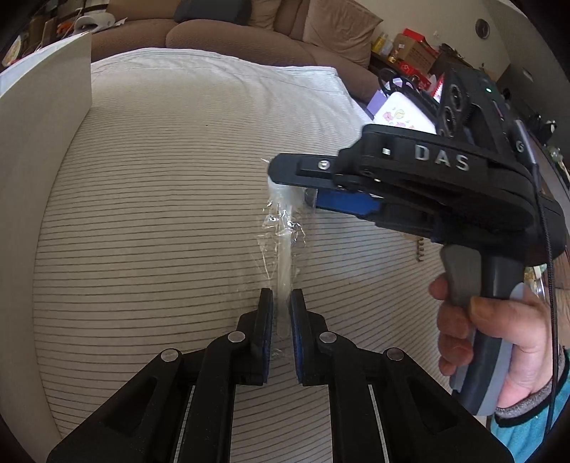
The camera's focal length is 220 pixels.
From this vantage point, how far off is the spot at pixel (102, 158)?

131 millimeters.

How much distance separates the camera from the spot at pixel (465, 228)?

84 millimeters.

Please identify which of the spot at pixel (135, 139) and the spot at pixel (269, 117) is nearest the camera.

The spot at pixel (135, 139).

